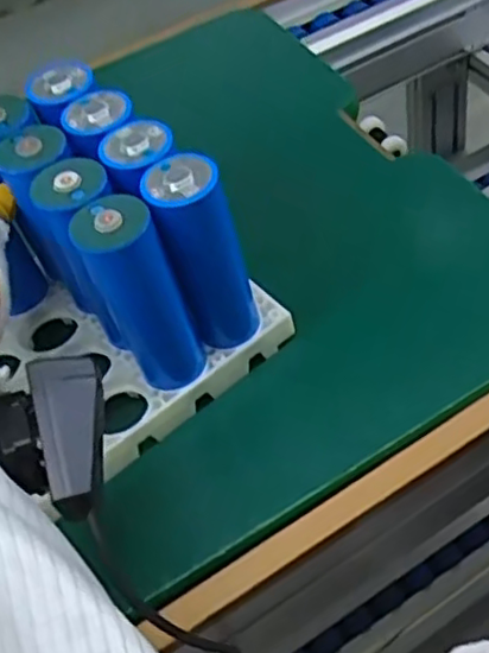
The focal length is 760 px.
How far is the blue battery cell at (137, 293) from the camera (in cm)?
42.6
